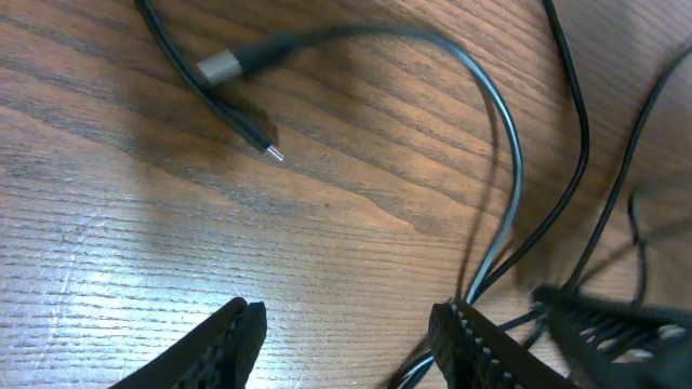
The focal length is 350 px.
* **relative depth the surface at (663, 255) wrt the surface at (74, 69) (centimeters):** 17.3
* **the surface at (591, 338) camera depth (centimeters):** 18.9
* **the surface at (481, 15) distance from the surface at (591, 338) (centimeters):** 18.1
